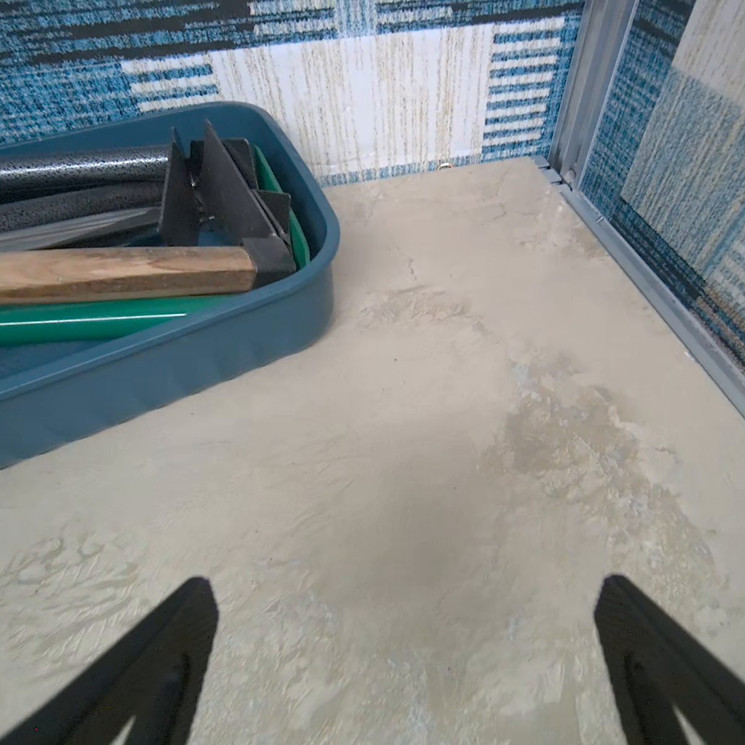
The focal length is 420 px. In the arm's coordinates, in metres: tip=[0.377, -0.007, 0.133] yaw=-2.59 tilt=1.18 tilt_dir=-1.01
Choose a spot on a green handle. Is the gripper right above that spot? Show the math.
Green handle: pixel (9, 323)
Going straight down, the gripper lands at: (410, 681)
Error right in the image ≈ -0.222 m
Error up in the image ≈ 0.143 m
Image right, in the arm's axes = (cos(yaw), sin(yaw)) = (cos(-2.59), sin(-2.59)) = (-0.852, -0.524)
Image up, in the arm's axes = (-sin(yaw), cos(yaw)) = (0.524, -0.852)
Move = error right × image right + error up × image up = -0.222 × (-0.852, -0.524) + 0.143 × (0.524, -0.852) = (0.264, -0.006) m
New position = tip + move = (0.377, -0.007) + (0.264, -0.006) = (0.641, -0.013) m
Length of the move = √(0.264² + (-0.006)²) = 0.264 m
Lined up (within 0.02 m)? 0.264 ≥ 0.02, so no
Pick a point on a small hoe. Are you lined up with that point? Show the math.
Small hoe: pixel (215, 187)
Going straight down, the gripper lands at: (410, 681)
Error right in the image ≈ -0.155 m
Error up in the image ≈ 0.292 m
Image right, in the arm's axes = (cos(yaw), sin(yaw)) = (cos(-2.59), sin(-2.59)) = (-0.852, -0.524)
Image up, in the arm's axes = (-sin(yaw), cos(yaw)) = (0.524, -0.852)
Move = error right × image right + error up × image up = -0.155 × (-0.852, -0.524) + 0.292 × (0.524, -0.852) = (0.285, -0.168) m
New position = tip + move = (0.377, -0.007) + (0.285, -0.168) = (0.662, -0.175) m
Length of the move = √(0.285² + (-0.168)²) = 0.331 m
Lined up (within 0.02 m)? 0.331 ≥ 0.02, so no
